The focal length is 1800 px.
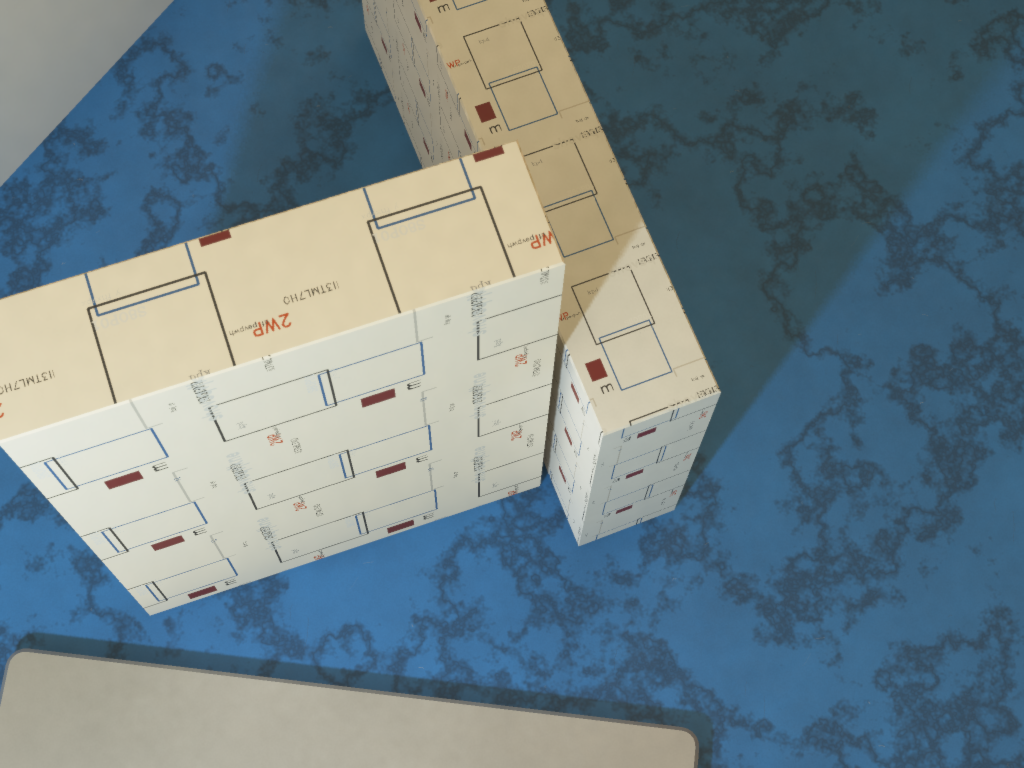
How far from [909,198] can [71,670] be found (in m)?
0.493

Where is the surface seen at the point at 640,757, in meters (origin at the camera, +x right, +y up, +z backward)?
(0.061, -0.176, -0.850)

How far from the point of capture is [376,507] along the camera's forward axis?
837mm

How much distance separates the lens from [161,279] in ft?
2.044

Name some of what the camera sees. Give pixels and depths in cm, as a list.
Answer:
- box [292, 379]: 64.2 cm

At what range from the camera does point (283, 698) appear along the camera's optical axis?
856 millimetres

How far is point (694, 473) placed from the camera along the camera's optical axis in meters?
0.907

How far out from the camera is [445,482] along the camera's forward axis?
83.7 cm

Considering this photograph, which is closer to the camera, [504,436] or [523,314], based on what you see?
[523,314]

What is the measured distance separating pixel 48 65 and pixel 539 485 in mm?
329

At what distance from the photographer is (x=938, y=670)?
34.54 inches

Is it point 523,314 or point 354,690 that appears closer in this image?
point 523,314

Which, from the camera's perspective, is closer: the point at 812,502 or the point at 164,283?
the point at 164,283

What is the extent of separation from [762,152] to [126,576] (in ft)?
1.329

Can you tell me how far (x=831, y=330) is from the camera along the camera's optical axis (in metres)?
0.933

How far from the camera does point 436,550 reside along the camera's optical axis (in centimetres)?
89.2

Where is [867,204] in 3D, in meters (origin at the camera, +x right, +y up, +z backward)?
(0.189, 0.095, -0.956)

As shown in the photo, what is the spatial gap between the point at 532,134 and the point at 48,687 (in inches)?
13.87
